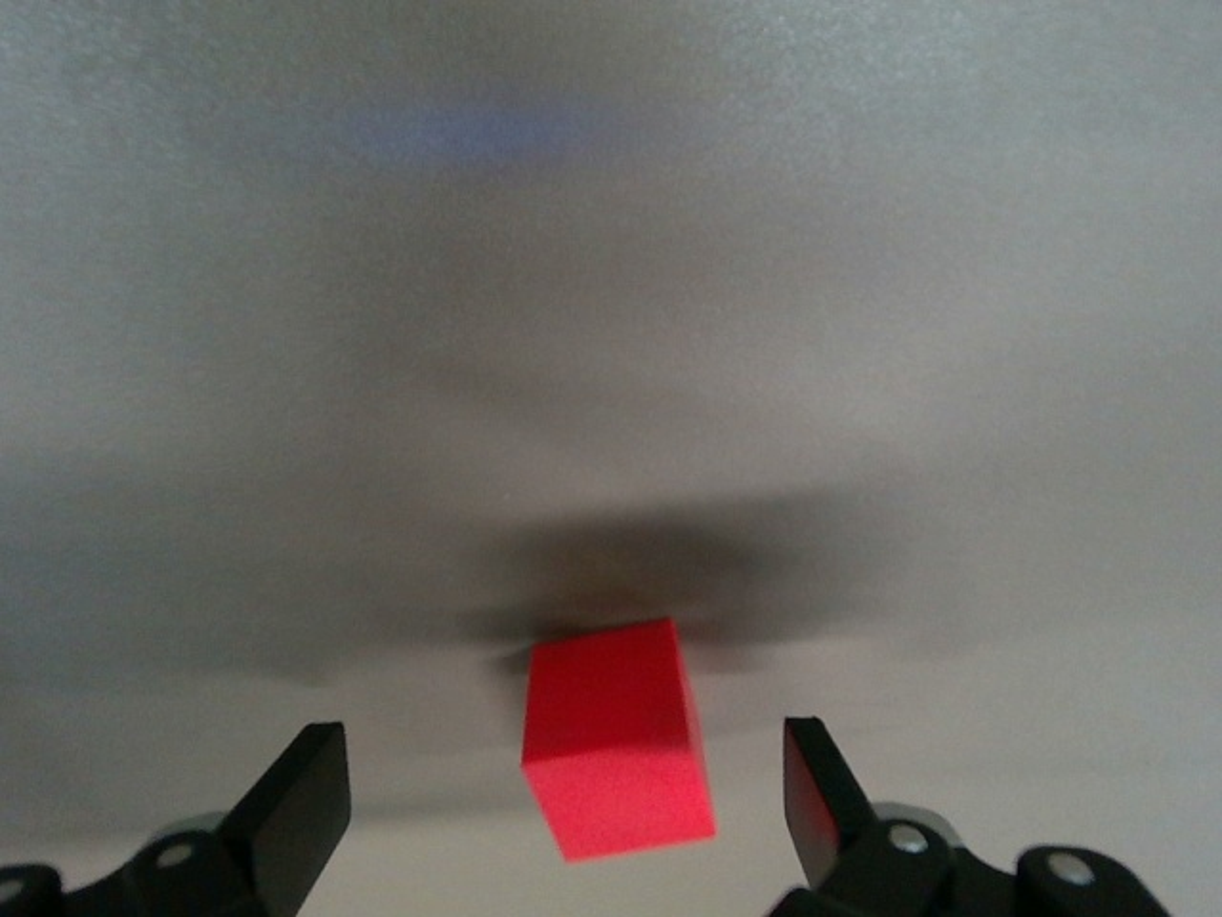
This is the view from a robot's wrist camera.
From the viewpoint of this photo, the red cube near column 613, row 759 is 14.9 cm away.
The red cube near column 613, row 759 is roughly 3.6 cm across.
